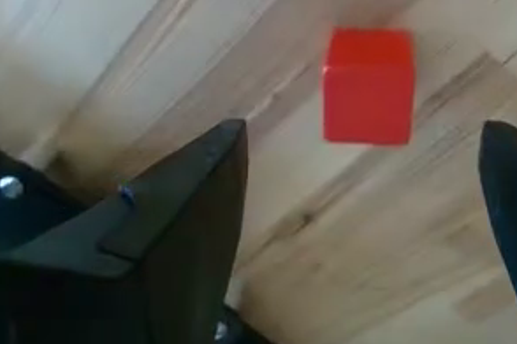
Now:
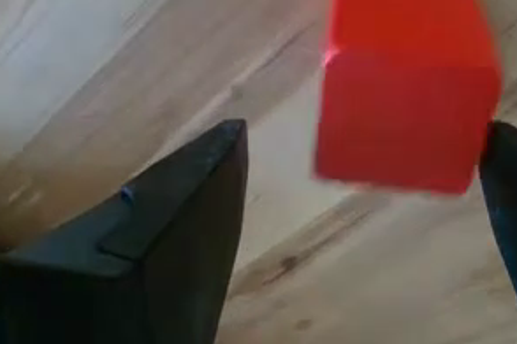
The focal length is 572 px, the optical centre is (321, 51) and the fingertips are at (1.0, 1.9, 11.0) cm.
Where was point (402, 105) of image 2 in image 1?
[368, 93]
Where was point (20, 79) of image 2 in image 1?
[146, 91]
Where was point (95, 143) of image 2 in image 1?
[189, 130]
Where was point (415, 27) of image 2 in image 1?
[373, 54]
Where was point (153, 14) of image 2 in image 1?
[227, 53]
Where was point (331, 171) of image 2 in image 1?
[332, 133]
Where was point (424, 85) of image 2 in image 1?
[378, 82]
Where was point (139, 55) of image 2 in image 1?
[218, 76]
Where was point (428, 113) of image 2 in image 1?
[382, 98]
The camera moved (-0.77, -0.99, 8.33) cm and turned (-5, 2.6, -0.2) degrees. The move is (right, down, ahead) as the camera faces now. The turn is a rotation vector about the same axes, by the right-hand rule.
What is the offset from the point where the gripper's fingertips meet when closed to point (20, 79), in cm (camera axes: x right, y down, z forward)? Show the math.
Match in image 1: (146, 91)
Lens distortion: small
With the camera's turn undone = (146, 91) rotated by (5, -2.6, 0.2) degrees = (118, 41)
Disparity in x = 118 - 20 = 98 px
Pixels from centre = 118 - 321 = -203 px
Depth = (focal length · move right - pixels from centre · move ahead) / disparity = (572 · (-0.77) - (-203) · 8.33) / 98 = (-440.44 - (-1690.99)) / 98 = 1250.55 / 98 = 12.8 cm
Right of the camera = (x - centre x) · depth / focal length = (20 - 321) · 12.8 / 572 = -6.7 cm
Down from the camera = (y - centre y) · depth / focal length = (79 - 51) · 12.8 / 572 = 0.6 cm
From the fingertips = (right, down, depth) - fingertips = (-6.7, 0.6, 12.8) - (1.0, 1.9, 11.0) = (-7.7, -1.3, 1.8) cm
Between the fingers? no
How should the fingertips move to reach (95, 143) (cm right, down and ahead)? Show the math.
Match in image 1: (189, 130)
Lens distortion: small
With the camera's turn undone = (189, 130) rotated by (5, -2.6, 0.2) degrees = (162, 80)
Disparity in x = 162 - 95 = 67 px
Pixels from centre = 162 - 321 = -159 px
Depth = (focal length · move right - pixels from centre · move ahead) / disparity = (572 · (-0.77) - (-159) · 8.33) / 67 = (-440.44 - (-1324.47)) / 67 = 884.03 / 67 = 13.2 cm
Right of the camera = (x - centre x) · depth / focal length = (95 - 321) · 13.2 / 572 = -5.2 cm
Down from the camera = (y - centre y) · depth / focal length = (143 - 51) · 13.2 / 572 = 2.1 cm
From the fingertips = (right, down, depth) - fingertips = (-5.2, 2.1, 13.2) - (1.0, 1.9, 11.0) = (-6.2, 0.2, 2.2) cm
Between the fingers? no
